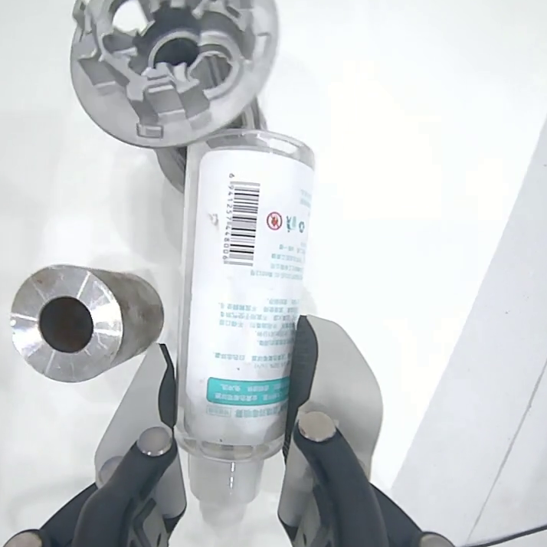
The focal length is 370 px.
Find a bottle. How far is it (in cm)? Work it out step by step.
Location: (246, 287)
Opposite edges: (181, 323), (293, 331)
Span in the image = sqrt((293 - 181)**2 + (331 - 323)**2) = 112 px
Real span ~ 3.2 cm
Distance from the camera = focal length * real span / span in the image = 370 * 3.2 / 112 = 10.6 cm
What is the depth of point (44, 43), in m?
0.147
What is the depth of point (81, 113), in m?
0.152
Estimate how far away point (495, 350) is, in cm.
69.9
